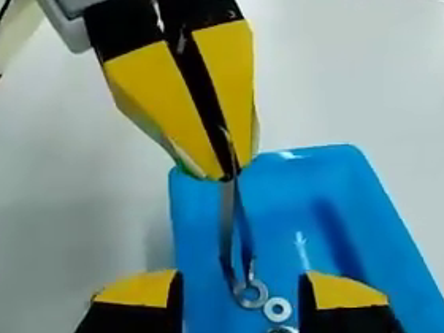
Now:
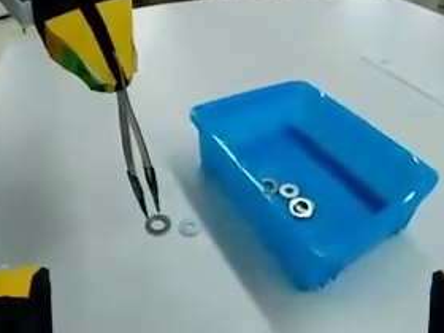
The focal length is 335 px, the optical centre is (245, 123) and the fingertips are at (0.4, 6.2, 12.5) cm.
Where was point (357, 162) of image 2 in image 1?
[381, 275]
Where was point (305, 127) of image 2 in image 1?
[340, 206]
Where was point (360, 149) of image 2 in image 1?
[388, 259]
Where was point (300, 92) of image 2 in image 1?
[348, 159]
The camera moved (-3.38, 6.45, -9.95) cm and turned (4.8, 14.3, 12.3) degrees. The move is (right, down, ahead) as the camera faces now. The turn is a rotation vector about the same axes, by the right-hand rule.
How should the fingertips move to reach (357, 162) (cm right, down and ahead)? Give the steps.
Match in image 1: (381, 275)
Lens distortion: too large to triangulate
Depth ≈ 27.5 cm
Right of the camera ≈ 9.6 cm
Down from the camera ≈ 3.3 cm
From the fingertips = (right, down, depth) - fingertips = (9.6, 3.3, 27.5) - (0.4, 6.2, 12.5) = (9.2, -2.9, 15.0) cm
Between the fingers? no
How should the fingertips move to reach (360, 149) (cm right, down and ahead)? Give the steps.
Match in image 1: (388, 259)
Lens distortion: too large to triangulate
Depth ≈ 27.0 cm
Right of the camera ≈ 9.7 cm
Down from the camera ≈ 2.2 cm
From the fingertips = (right, down, depth) - fingertips = (9.7, 2.2, 27.0) - (0.4, 6.2, 12.5) = (9.3, -4.0, 14.5) cm
Between the fingers? no
